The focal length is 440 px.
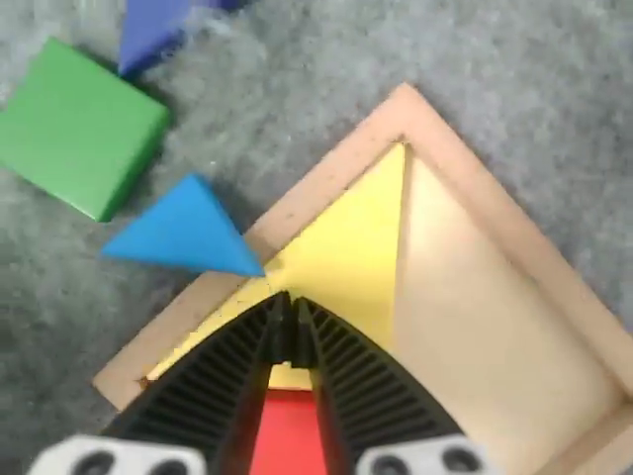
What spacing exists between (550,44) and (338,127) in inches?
2.47

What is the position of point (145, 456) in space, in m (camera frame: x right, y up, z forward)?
(-0.028, -0.034, 0.070)

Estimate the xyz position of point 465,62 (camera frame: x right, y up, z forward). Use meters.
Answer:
(0.039, 0.049, 0.125)

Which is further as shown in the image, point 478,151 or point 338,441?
point 478,151

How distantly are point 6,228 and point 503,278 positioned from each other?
0.476 feet

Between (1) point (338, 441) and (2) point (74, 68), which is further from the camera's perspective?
(2) point (74, 68)

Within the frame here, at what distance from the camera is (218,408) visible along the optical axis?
85mm

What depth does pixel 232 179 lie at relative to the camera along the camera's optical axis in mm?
127

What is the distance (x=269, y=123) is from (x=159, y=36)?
3.5cm

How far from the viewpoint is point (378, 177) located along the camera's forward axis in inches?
4.71

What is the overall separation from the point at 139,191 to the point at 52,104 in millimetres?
30

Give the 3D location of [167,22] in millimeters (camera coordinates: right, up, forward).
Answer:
(-41, 55, 114)

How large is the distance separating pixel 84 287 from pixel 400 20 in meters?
0.118

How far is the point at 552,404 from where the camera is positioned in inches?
5.21

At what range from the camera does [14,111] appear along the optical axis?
0.117 m

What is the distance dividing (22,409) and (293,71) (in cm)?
12.9

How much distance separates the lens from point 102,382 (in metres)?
0.126

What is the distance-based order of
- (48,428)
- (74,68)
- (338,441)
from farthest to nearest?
(48,428), (74,68), (338,441)

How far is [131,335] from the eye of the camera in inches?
5.22

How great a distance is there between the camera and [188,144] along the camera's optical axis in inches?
4.95

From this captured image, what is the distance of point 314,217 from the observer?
12.0cm

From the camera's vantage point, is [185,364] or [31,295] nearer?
[185,364]

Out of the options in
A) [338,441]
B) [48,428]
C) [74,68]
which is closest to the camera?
[338,441]
